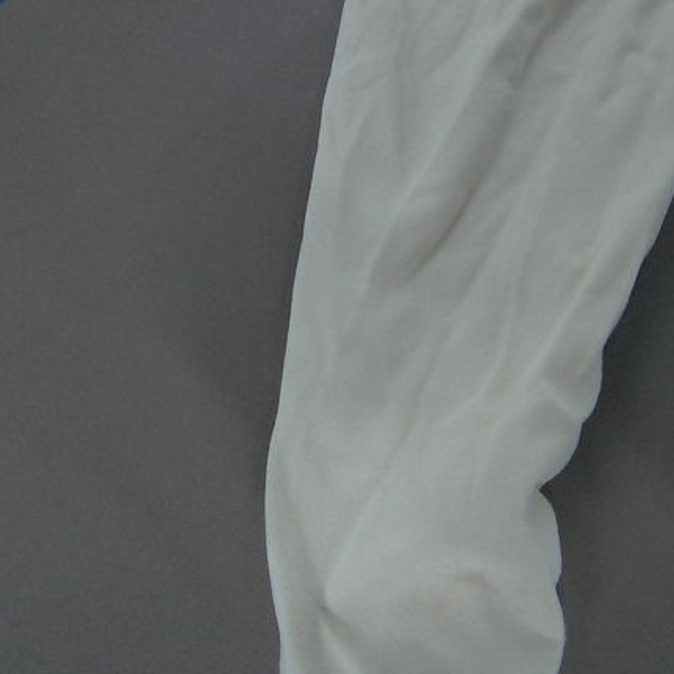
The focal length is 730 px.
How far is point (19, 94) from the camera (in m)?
0.224
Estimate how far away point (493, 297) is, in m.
0.201
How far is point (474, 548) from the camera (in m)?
0.184
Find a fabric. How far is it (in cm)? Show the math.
Pixel: (518, 91)
Opposite edges: (301, 255), (617, 319)
Span in the image = sqrt((617 - 301)^2 + (319 - 255)^2) = 322 px
Physical span ≈ 8.7 cm
Depth = focal length * physical span / span in the image = 730 * 8.7 / 322 = 19.7 cm
